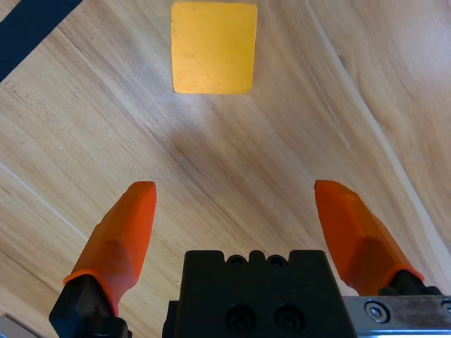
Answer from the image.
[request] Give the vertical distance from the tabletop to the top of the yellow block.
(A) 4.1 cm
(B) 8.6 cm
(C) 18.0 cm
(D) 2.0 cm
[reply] A
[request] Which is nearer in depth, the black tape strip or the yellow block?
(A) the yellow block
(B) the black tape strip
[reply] A
